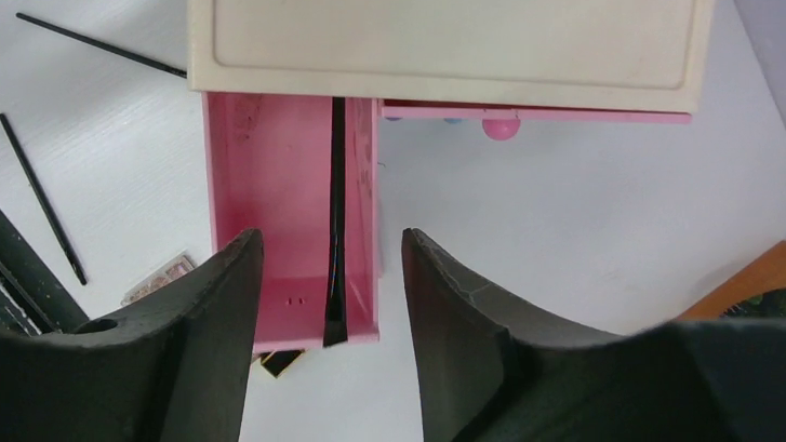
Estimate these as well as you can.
How far left/right must the TCP travel to sit in line with the thin black stick at pixel (2, 117), in centimetres? Positive means right. Answer: -28
Does the TCP fall short of the thin black stick at pixel (2, 117) after 10 centimetres along its heading? Return a boolean. Answer: true
